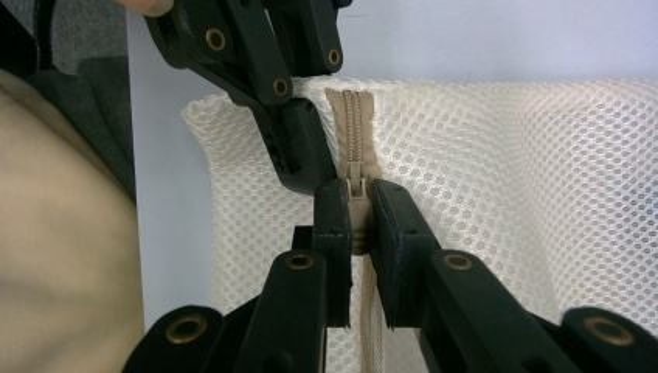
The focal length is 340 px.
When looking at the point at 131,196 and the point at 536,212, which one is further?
the point at 131,196

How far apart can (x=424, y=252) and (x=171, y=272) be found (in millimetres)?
129

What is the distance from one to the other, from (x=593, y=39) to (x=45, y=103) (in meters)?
0.337

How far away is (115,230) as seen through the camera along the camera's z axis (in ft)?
0.675

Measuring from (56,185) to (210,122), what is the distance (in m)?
0.132

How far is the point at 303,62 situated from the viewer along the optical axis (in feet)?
0.428

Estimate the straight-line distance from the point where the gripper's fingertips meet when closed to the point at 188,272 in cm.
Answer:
9.3

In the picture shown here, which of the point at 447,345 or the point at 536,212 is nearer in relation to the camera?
the point at 447,345

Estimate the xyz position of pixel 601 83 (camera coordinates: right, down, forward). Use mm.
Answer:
(131, -49, 161)

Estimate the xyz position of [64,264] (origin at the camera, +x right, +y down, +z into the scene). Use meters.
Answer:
(-0.147, 0.044, 0.186)

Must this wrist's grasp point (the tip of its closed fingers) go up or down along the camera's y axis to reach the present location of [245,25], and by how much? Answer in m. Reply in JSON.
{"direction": "up", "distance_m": 0.056}

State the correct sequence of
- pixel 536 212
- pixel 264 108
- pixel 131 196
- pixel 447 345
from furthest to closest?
pixel 131 196, pixel 536 212, pixel 264 108, pixel 447 345

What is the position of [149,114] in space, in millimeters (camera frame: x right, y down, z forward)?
(-90, -36, 169)

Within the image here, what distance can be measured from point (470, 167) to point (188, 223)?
0.417 feet

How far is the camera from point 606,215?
0.496 feet

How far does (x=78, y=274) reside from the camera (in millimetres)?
188

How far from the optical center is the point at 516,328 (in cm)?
5.1

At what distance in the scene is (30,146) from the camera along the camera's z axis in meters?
0.192

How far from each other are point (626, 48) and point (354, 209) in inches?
8.05

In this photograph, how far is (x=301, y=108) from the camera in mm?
95

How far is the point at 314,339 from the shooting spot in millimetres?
50

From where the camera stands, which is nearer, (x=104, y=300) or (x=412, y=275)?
(x=412, y=275)

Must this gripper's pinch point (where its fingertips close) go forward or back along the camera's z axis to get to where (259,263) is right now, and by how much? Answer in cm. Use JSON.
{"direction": "forward", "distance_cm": 2.9}

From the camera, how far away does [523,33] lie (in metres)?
0.185

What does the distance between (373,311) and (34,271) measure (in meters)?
0.188

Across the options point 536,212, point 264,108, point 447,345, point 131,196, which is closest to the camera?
point 447,345

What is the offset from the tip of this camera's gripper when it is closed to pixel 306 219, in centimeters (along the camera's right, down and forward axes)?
(-1.8, 0.7, 2.2)
